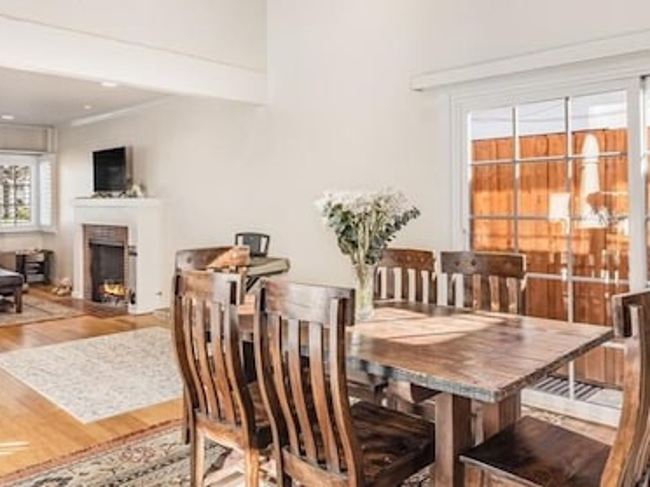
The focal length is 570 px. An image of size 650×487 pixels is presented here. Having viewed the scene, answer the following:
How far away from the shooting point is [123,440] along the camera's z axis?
10.8 feet

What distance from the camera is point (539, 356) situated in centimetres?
193

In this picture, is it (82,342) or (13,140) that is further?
(13,140)

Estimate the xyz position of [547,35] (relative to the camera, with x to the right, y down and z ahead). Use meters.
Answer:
(1.38, -1.28, 3.34)

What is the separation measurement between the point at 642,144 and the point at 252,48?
12.1 ft

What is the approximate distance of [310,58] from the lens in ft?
16.6

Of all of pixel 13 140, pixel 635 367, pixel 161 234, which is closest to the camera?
pixel 635 367

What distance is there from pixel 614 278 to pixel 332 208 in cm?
186

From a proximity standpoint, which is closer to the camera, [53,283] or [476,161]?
[476,161]

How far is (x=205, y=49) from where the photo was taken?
202 inches

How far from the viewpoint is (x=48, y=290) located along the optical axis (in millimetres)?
8659

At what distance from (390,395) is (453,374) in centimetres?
74

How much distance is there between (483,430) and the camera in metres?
2.13

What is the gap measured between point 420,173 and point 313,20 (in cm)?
189

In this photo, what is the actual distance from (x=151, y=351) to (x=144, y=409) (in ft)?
4.50

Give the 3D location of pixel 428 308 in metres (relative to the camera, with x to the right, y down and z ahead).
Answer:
(0.53, 0.32, 2.88)

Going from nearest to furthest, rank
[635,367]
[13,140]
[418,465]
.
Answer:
[635,367]
[418,465]
[13,140]

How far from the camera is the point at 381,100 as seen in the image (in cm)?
443

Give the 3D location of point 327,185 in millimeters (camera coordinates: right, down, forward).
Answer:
(33, -512, 4963)

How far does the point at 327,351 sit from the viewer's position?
1.86 m

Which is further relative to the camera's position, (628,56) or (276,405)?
(628,56)

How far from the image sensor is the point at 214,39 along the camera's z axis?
17.0 feet

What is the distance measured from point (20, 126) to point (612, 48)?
8788 millimetres
